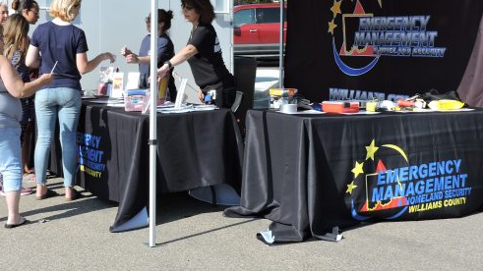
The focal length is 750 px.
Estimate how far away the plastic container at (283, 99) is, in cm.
596.5
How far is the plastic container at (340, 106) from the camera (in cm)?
582.0
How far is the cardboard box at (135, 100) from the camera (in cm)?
595.3
